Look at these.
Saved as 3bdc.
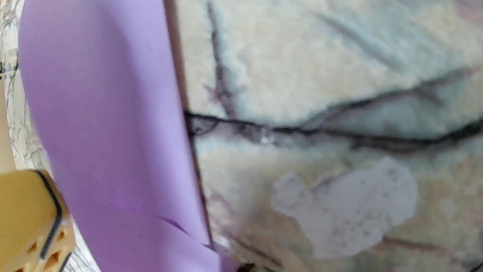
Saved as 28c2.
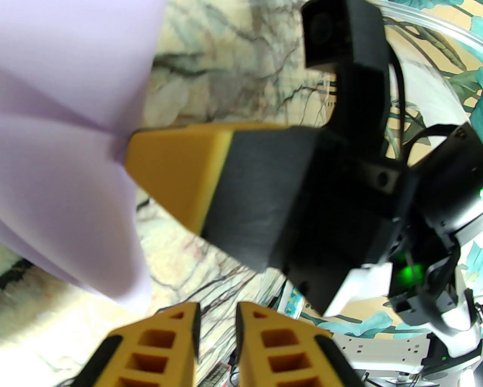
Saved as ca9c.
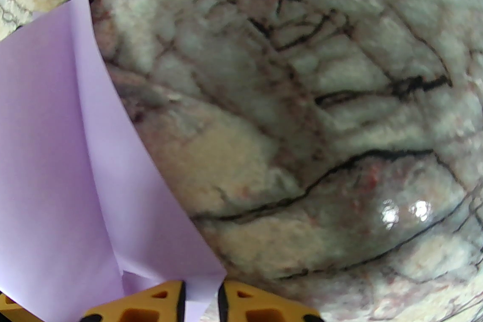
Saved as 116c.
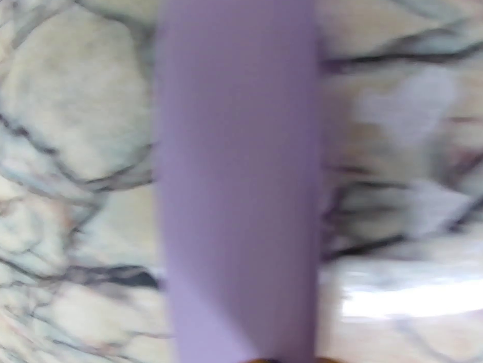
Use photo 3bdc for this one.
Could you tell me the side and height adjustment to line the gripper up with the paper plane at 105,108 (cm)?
left 5, then up 3
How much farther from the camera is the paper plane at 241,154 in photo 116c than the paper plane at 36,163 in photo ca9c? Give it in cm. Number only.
5
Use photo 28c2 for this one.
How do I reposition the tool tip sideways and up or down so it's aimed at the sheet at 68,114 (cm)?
left 4, then up 7
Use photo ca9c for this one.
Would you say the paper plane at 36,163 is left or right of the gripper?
left
